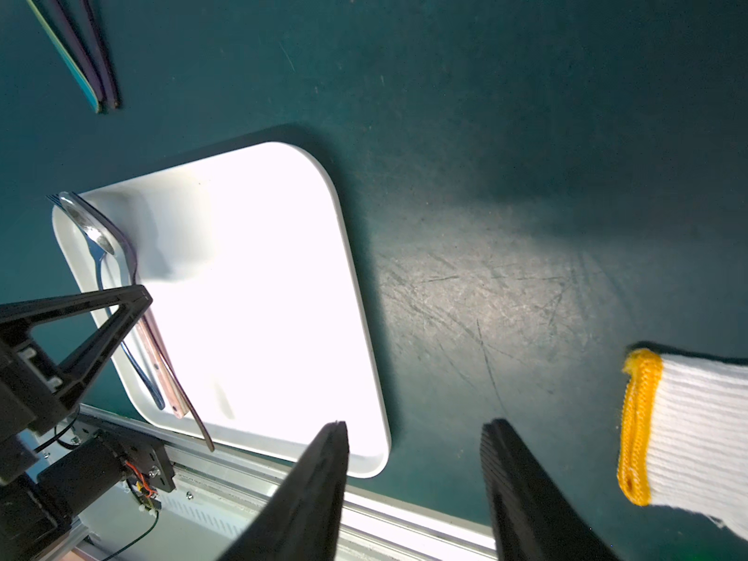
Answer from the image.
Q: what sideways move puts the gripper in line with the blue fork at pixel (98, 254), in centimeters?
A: I need to move sideways to line up with the blue fork at pixel (98, 254), and the move is 28.5 cm to the left.
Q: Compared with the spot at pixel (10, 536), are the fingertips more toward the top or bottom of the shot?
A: The fingertips are closer to the top edge than the spot at pixel (10, 536).
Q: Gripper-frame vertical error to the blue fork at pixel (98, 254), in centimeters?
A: In the tool frame, the vertical correction needed to align with the blue fork at pixel (98, 254) is 2.4 cm down.
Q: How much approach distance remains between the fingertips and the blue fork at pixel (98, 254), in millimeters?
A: To be level with the blue fork at pixel (98, 254), the gripper must still advance 197 mm.
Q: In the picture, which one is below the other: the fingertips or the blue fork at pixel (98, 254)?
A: In the picture, the fingertips are below the blue fork at pixel (98, 254).
